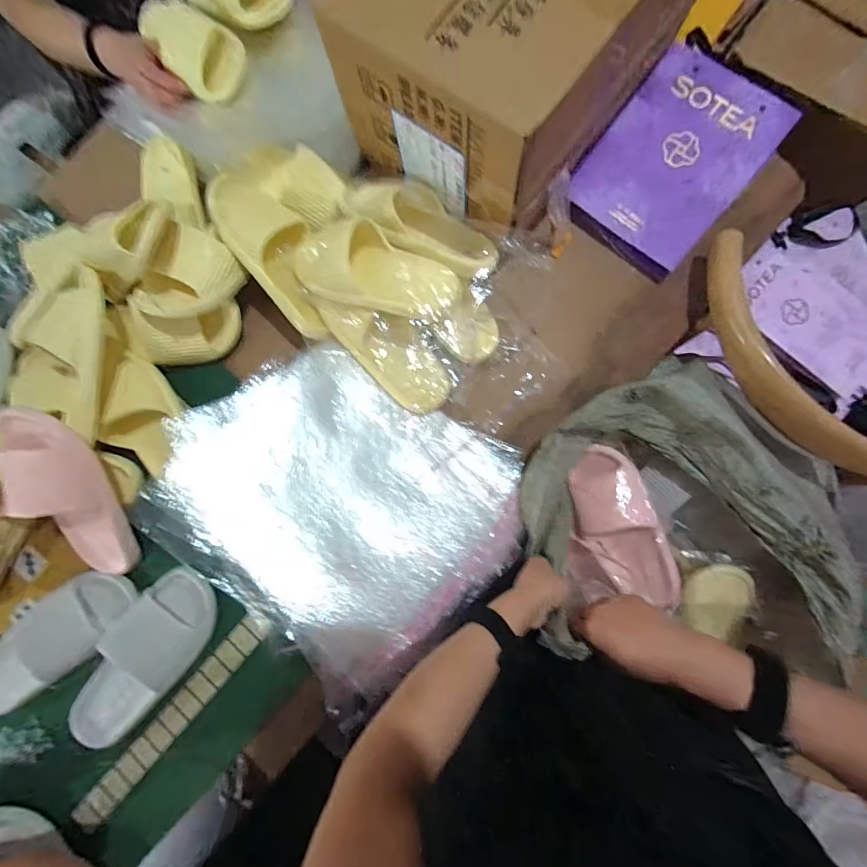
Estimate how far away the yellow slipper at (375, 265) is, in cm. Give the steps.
Opposite edges: (298, 246), (462, 293)
Real span parallel to the image plane ≈ 23.2 cm
Span in pixels = √((462 - 298)² + (293 - 246)²) = 171 px
Focal length ≈ 400 px
Distance = focal length × real span / span in pixels = 400 × 23.2 / 171 = 54.3 cm
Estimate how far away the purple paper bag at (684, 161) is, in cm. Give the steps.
Opposite edges: (745, 77), (610, 248)
Real span parallel to the image plane ≈ 31.9 cm
Span in pixels = √((745 - 610)² + (248 - 77)²) = 218 px
Distance = focal length × real span / span in pixels = 400 × 31.9 / 218 = 58.5 cm
